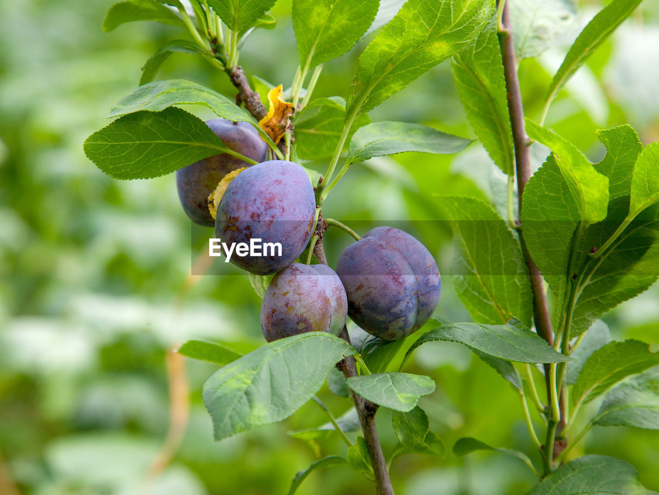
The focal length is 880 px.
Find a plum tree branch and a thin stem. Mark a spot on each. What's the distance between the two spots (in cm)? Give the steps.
Plum tree branch: pixel (360, 400), depth ≈ 33.2 cm
Thin stem: pixel (339, 146), depth ≈ 34.2 cm
Gap in the image plane ≈ 9.7 cm
Depth gap = 34.2 - 33.2 = 1.0 cm
Total distance = √(gap in the image plane² + depth gap²) = √(9.7² + 1.0²) = 9.8 cm
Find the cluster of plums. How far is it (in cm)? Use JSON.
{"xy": [288, 219], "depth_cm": 31.5}
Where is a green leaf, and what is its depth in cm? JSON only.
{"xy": [496, 341], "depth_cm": 31.6}
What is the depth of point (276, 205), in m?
0.313
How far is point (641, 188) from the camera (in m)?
0.319
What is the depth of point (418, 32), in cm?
32.2
